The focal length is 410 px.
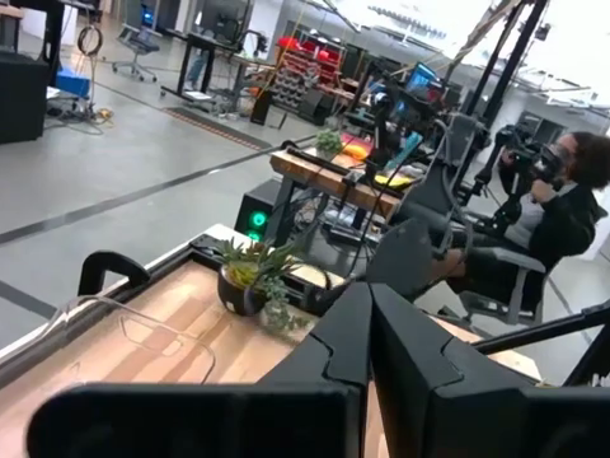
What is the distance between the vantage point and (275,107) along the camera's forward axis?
5506 millimetres

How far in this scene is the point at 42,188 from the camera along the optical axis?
264.7cm

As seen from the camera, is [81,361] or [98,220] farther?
[98,220]

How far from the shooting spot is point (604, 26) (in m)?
4.04

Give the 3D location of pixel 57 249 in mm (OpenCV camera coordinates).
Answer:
(-1223, 105, 2138)

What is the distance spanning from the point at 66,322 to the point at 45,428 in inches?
22.93

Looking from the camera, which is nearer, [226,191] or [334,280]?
[334,280]

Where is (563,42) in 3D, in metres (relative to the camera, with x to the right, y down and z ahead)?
(2.806, -2.023, 4.227)

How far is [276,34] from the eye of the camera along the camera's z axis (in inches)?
200.65

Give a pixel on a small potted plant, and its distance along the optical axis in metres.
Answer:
(256,275), 0.667 metres

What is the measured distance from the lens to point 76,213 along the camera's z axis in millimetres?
2527

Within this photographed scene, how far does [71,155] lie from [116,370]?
3.21 metres

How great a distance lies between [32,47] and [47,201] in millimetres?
1932

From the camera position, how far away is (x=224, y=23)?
16.512 feet

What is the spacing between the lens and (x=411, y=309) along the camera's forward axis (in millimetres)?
84

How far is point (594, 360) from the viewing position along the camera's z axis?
25.32 inches

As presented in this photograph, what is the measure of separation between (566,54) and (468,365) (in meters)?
5.41

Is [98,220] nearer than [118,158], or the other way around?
[98,220]

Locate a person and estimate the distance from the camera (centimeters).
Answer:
(552, 215), 160.4 centimeters
